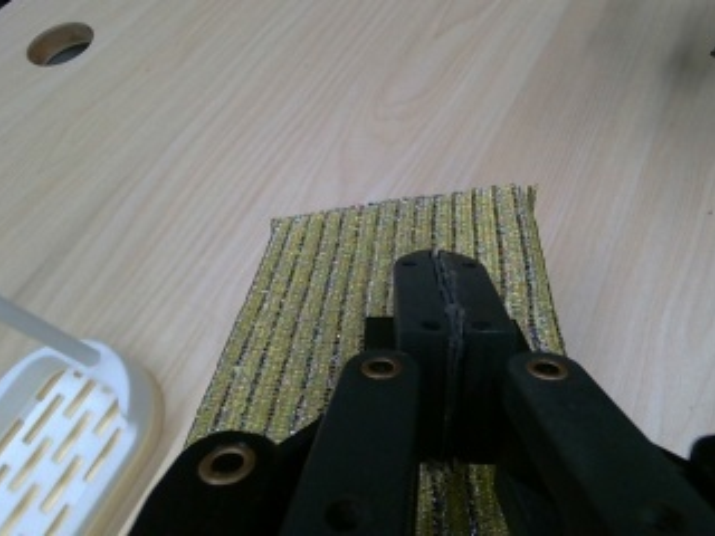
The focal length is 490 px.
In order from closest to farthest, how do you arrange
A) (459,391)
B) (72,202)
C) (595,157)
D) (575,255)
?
(459,391) → (575,255) → (595,157) → (72,202)

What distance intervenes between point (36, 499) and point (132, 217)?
0.476 feet

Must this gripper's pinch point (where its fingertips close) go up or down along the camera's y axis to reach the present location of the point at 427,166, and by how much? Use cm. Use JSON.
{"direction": "up", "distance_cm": 6.4}

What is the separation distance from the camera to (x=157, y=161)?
301 millimetres

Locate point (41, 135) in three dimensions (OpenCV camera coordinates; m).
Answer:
(-0.204, -0.086, 0.329)

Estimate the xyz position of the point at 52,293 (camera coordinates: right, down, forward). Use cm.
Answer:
(-15.9, 1.3, 26.5)

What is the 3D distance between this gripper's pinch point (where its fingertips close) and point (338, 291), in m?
0.061

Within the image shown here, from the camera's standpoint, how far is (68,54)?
37.7 cm

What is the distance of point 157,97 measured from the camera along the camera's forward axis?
1.087 ft

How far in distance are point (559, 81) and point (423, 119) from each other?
8.8cm

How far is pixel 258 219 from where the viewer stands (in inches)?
10.57

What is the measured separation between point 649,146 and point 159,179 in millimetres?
280

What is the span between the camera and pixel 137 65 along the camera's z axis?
352 mm

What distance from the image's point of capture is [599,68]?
290mm

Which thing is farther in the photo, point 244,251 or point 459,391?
point 244,251

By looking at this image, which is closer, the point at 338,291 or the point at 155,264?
the point at 338,291

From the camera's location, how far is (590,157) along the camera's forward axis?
0.257 m

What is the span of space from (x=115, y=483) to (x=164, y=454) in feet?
0.069

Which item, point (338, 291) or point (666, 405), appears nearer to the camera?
point (338, 291)

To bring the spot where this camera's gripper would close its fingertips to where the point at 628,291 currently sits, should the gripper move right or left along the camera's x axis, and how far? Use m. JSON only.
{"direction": "right", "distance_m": 0.108}

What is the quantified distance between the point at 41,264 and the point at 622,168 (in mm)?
319

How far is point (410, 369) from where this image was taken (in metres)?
0.074

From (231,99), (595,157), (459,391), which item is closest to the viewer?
(459,391)

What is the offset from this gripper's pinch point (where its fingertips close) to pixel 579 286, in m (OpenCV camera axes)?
(0.087, 0.001, 0.108)

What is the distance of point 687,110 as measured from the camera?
264mm

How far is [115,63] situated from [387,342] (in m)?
0.354

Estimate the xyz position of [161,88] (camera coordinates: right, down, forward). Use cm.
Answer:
(-13.0, -12.1, 33.5)
